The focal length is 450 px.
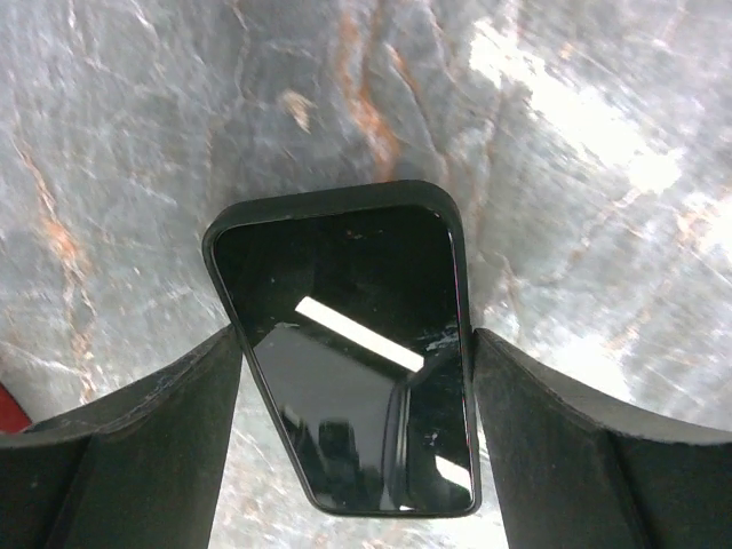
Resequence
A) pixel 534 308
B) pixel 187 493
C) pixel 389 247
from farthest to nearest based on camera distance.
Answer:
pixel 534 308 → pixel 389 247 → pixel 187 493

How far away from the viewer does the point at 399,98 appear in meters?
0.118

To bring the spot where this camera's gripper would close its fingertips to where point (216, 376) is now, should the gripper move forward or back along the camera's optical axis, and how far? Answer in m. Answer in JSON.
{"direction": "back", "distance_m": 0.031}

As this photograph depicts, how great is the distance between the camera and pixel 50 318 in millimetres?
169

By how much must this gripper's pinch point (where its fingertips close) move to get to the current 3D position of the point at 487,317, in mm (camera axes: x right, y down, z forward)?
(44, -7, 2)

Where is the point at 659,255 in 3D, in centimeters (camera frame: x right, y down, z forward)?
(9.0, -0.6, 13.4)

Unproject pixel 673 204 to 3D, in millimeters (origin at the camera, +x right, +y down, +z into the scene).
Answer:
(88, -20, 126)

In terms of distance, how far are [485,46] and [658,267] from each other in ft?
0.280

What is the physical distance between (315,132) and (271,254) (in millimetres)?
37

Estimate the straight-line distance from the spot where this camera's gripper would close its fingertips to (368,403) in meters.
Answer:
0.026

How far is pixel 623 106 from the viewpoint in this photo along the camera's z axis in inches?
4.51

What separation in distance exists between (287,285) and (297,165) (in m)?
0.036

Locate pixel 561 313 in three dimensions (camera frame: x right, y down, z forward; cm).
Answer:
(6.5, 1.3, 14.8)

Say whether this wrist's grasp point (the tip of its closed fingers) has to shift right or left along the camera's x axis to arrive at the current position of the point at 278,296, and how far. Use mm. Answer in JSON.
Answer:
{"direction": "left", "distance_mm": 25}

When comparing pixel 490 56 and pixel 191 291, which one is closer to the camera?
pixel 490 56

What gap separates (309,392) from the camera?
15.9 centimetres

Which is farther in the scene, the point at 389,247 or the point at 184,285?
the point at 184,285

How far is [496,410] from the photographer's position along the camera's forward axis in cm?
11.9

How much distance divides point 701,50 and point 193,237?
0.148 meters

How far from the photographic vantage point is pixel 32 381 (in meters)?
0.188

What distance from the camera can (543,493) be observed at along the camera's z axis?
0.292 ft

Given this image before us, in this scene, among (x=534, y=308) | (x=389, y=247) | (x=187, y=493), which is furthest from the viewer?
(x=534, y=308)

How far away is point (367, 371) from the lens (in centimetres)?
15.0

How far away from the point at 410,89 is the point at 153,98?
71 mm

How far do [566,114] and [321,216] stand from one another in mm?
70

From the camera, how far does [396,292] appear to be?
132 millimetres
